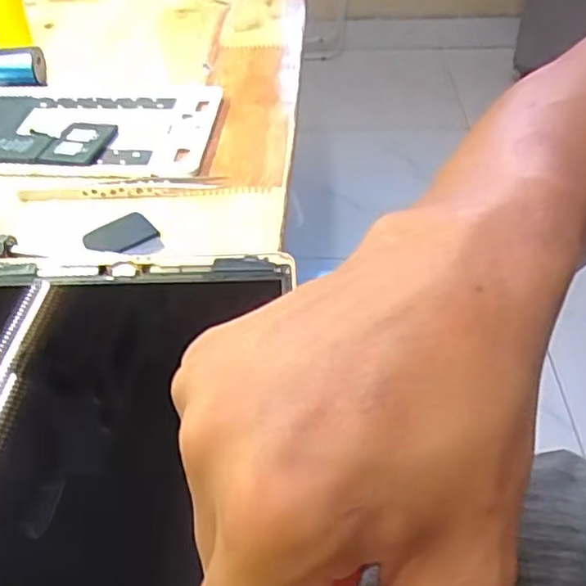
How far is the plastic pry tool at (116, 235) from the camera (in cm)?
36.7
